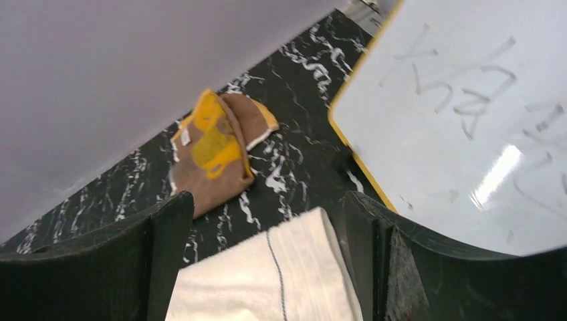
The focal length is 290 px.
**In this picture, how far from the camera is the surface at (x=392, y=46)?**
I'd estimate 11.7 in.

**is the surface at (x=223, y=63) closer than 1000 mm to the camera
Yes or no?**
Yes.

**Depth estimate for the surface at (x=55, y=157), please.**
Around 24.3 in.

